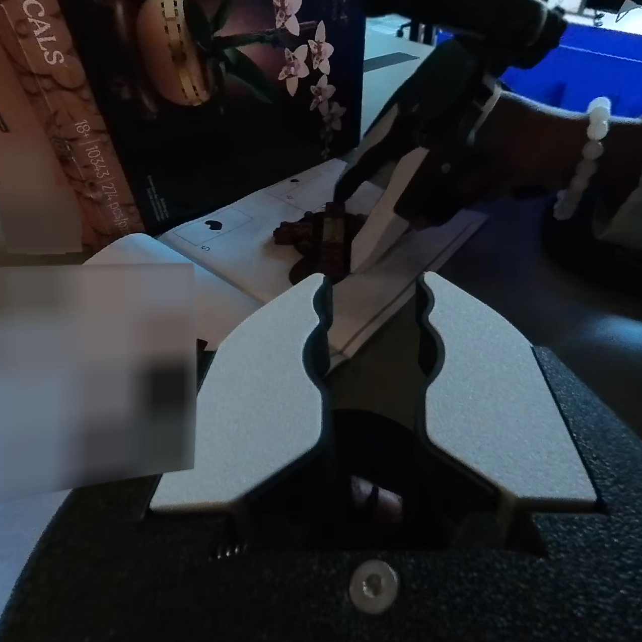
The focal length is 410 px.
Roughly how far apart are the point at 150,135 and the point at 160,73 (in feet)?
0.12

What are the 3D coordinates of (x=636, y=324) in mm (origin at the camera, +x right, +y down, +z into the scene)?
(208, 2, 239)

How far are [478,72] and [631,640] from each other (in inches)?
9.53

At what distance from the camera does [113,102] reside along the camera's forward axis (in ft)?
0.82

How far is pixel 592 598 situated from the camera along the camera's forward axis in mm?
46

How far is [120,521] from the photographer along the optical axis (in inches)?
2.64

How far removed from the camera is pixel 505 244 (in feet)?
0.99

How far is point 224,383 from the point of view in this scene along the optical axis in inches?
3.52

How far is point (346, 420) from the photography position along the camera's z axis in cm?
19.2

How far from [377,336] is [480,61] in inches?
6.42

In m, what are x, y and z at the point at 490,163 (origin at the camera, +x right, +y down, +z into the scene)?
(0.107, -0.099, 0.236)

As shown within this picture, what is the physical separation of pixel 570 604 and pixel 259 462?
0.05m

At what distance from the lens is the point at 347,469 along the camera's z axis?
17.4cm

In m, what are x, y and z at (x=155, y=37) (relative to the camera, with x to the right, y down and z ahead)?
(-0.093, -0.166, 0.244)

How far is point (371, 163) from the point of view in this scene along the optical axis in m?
0.30

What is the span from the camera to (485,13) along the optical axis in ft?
0.62

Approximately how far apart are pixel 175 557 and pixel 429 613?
3.5cm
